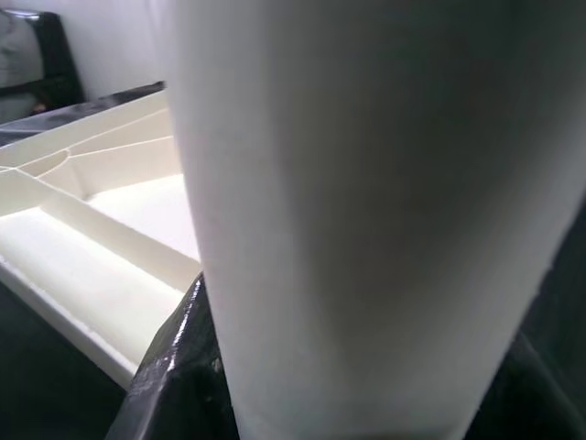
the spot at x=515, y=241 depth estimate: 6.4 centimetres
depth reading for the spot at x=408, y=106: 4.4 centimetres
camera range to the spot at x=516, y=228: 6.2 centimetres
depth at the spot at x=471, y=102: 4.4 centimetres
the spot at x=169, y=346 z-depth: 6.1 centimetres
